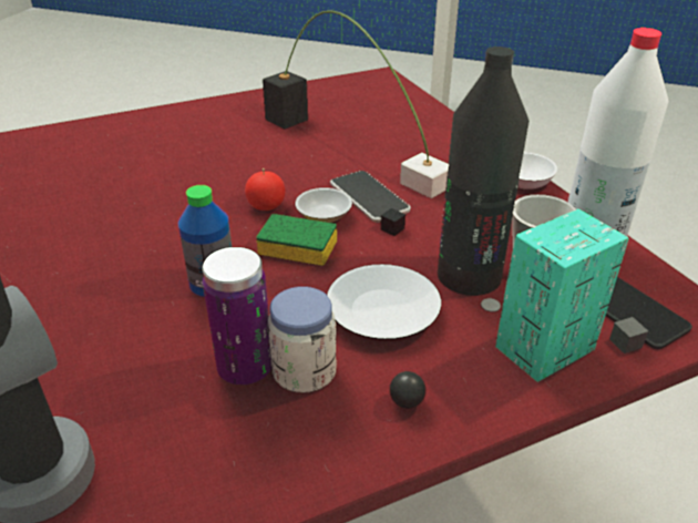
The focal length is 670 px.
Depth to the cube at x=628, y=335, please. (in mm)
781
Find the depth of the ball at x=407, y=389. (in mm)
702
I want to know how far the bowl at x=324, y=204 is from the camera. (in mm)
1054
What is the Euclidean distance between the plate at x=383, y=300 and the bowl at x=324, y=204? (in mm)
250
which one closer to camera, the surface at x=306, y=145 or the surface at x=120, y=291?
surface at x=120, y=291
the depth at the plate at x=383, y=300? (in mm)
867
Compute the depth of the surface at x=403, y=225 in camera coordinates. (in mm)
1002
